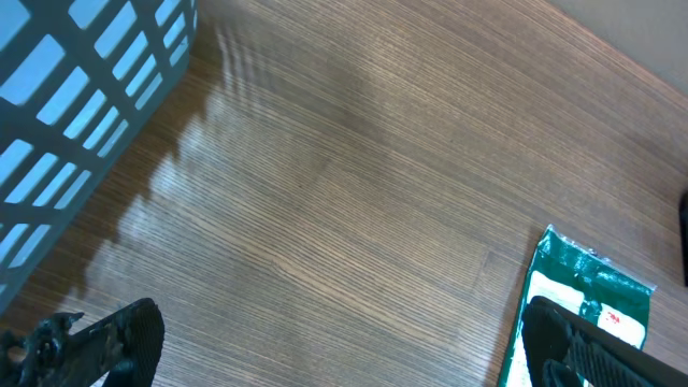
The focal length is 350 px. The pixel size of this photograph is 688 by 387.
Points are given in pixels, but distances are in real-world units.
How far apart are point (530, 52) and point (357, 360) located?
1.135 feet

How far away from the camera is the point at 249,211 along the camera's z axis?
26.9 centimetres

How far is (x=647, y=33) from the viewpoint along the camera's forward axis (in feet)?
1.226

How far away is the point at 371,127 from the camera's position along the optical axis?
30.5cm

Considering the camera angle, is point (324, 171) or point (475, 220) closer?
point (324, 171)

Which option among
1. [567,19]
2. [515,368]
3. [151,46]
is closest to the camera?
[151,46]

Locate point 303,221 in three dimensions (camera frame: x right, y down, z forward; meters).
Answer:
(-0.033, 0.022, 0.278)

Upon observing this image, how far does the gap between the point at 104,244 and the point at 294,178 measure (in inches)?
5.57

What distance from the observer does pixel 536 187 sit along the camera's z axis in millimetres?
336

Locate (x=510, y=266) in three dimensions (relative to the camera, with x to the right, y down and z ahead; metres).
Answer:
(0.150, 0.065, 0.315)

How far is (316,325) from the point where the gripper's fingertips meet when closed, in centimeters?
18.5

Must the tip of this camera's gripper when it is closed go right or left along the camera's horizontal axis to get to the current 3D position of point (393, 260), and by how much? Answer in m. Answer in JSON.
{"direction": "right", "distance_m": 0.042}

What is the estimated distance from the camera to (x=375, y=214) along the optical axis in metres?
0.293

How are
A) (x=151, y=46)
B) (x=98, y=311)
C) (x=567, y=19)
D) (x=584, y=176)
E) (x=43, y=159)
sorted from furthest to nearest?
(x=567, y=19), (x=584, y=176), (x=98, y=311), (x=151, y=46), (x=43, y=159)

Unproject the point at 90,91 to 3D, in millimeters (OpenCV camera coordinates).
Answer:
(-120, -48, 163)

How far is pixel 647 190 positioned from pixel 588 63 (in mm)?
150

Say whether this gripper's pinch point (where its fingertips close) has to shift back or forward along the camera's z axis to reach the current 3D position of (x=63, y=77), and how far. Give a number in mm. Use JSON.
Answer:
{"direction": "forward", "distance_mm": 45}

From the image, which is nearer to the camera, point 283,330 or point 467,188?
point 283,330

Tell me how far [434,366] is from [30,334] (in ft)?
0.940

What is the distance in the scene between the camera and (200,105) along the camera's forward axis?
274mm

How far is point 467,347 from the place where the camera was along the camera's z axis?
0.292 m

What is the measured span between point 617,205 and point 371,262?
10.71 inches

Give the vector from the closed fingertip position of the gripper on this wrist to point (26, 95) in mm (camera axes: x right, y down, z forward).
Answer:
(-116, -70, 32)

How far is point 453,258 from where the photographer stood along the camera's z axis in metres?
0.303

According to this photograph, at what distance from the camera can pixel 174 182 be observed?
26.0cm

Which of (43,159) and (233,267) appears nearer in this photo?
(43,159)

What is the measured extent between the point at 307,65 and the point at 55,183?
20.0 cm
